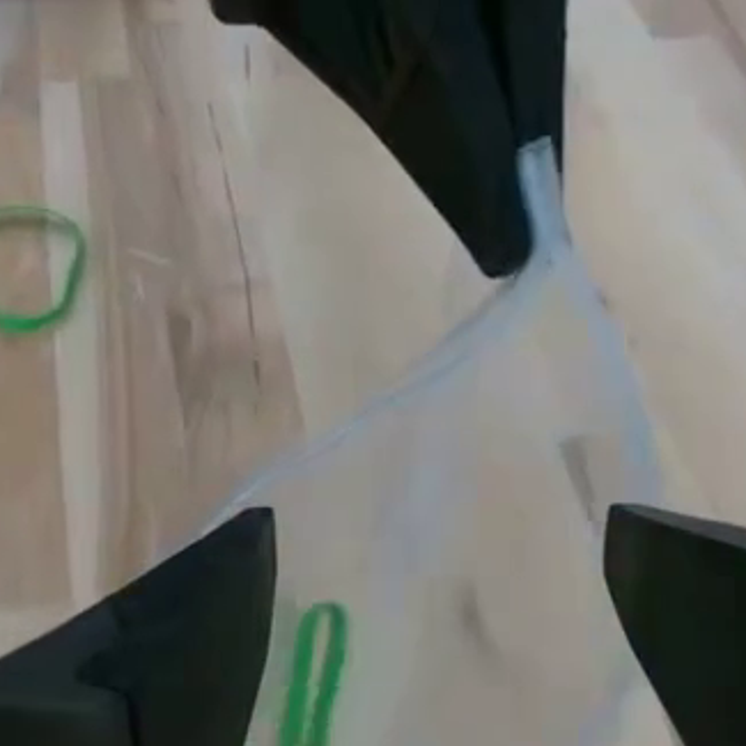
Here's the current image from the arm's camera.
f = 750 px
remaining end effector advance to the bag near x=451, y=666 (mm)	99
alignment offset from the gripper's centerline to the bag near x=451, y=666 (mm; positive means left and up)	(-15, -107)
